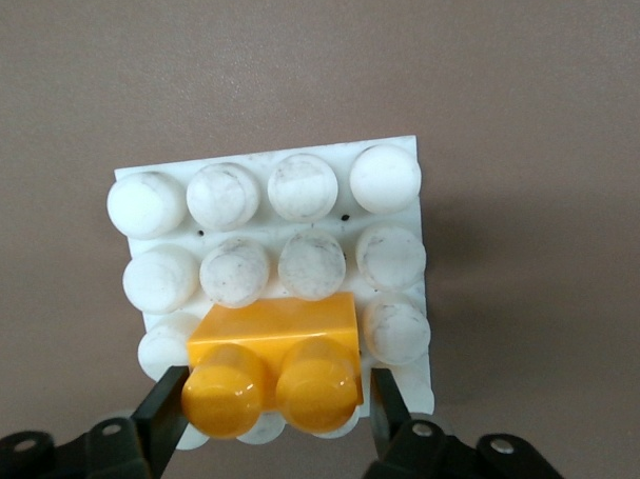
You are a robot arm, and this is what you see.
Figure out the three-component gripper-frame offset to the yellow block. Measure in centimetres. 0.2 right / 2.0 up / 1.7 back
